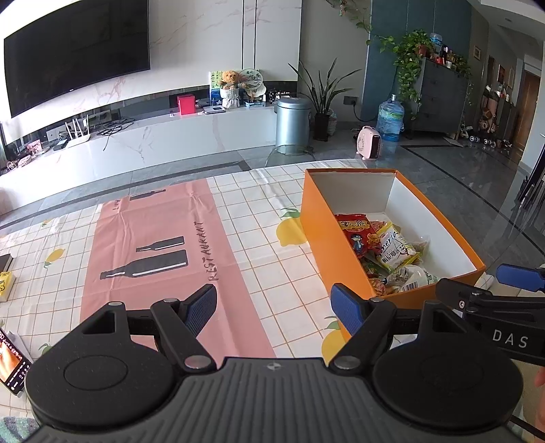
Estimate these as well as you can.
Along the viewing direction, how far away is the surface at x=267, y=171?
The estimated depth of the surface at x=267, y=171 from the camera is 0.71 m.
Need depth of the box at x=326, y=252 from the camera.
The box at x=326, y=252 appears at a camera distance of 0.38 m.
Give me the depth of the pink mat at x=159, y=252.
The pink mat at x=159, y=252 appears at a camera distance of 0.45 m.
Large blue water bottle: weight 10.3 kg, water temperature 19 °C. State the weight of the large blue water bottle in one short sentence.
The large blue water bottle weighs 10.3 kg.
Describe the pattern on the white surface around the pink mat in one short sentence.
It has a grid of thin dark lines.
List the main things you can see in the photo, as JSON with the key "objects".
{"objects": ["pink mat", "orange-sided box", "snack-like packets", "wall-mounted screen", "grey bin", "potted plant", "trailing plant", "large blue water bottle", "teddy bear", "white cabinets", "black gripper"]}
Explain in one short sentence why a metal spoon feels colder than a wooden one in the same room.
Metal conducts heat away from your hand faster than wood does.
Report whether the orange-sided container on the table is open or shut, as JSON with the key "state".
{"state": "open"}
